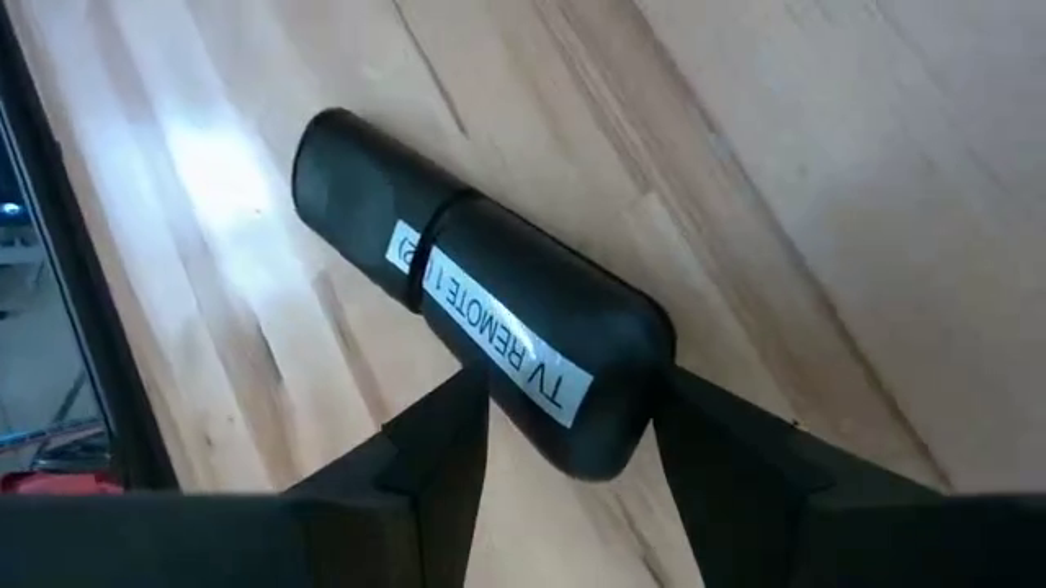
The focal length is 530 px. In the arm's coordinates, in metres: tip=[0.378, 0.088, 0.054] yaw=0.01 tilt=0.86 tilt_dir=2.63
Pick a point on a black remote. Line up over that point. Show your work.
Black remote: pixel (492, 311)
Going straight down, the gripper lands at: (575, 391)
Error right in the image: about -0.018 m
Error up in the image: about 0.016 m
Image right, in the arm's axes = (cos(yaw), sin(yaw)) = (cos(0.01), sin(0.01)) = (1.000, 0.010)
Image up, in the arm's axes = (-sin(yaw), cos(yaw)) = (-0.010, 1.000)
Move = error right * image right + error up * image up = -0.018 * (1.000, 0.010) + 0.016 * (-0.010, 1.000) = (-0.018, 0.016) m
New position = tip + move = (0.378, 0.088) + (-0.018, 0.016) = (0.360, 0.104) m
Distance to move = sqrt((-0.018)^2 + 0.016^2) = 0.024 m
Lined up to begin with (within 0.02 m)? 0.024 >= 0.02, so no
